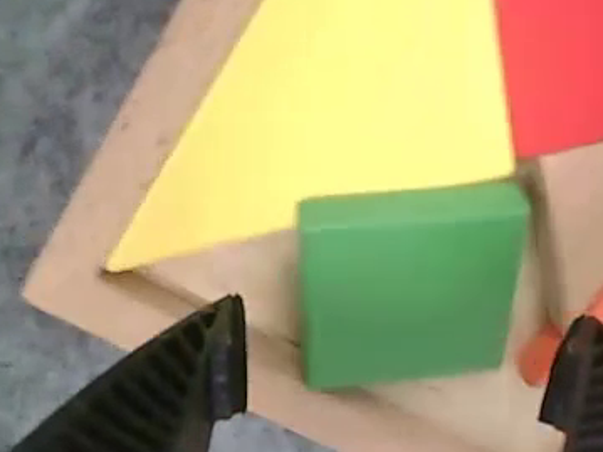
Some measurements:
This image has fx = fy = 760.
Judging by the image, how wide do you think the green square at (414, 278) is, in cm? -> approximately 3.6 centimetres
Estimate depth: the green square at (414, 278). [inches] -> approximately 4.8 inches
